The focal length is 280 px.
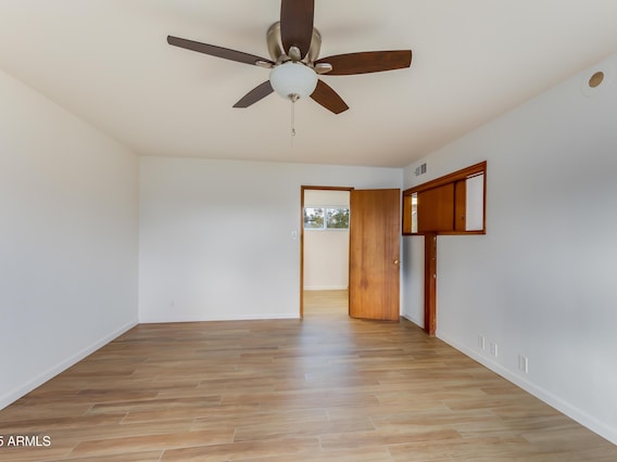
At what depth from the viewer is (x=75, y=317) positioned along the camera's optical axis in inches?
113

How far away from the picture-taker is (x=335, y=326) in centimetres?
398

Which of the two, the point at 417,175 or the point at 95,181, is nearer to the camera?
the point at 95,181

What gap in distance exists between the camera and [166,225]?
13.9 ft

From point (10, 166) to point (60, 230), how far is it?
0.68 meters

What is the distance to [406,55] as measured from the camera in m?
1.43

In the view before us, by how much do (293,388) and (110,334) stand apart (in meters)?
2.48

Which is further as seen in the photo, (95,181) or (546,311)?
(95,181)

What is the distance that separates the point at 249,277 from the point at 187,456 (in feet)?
9.01

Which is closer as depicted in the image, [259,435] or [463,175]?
[259,435]

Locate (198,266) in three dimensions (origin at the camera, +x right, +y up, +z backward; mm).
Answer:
(-1612, -522, -4266)

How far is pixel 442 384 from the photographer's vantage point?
2.40 m

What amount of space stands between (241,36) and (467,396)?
299 cm

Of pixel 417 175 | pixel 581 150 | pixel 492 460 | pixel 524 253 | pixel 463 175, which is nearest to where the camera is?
pixel 492 460

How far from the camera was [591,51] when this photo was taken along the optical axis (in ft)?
5.39

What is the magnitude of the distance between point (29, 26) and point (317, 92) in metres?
1.62

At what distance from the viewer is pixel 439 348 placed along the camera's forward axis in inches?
124

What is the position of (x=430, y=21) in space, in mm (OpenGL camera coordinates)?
(641, 1098, -1456)

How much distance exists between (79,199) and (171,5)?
2309 mm

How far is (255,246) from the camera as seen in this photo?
4363 mm

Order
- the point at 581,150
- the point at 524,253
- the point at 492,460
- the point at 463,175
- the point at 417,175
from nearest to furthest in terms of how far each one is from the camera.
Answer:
1. the point at 492,460
2. the point at 581,150
3. the point at 524,253
4. the point at 463,175
5. the point at 417,175

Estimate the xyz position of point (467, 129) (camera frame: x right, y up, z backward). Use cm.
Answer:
(167, 106, -290)

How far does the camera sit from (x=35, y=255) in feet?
7.88
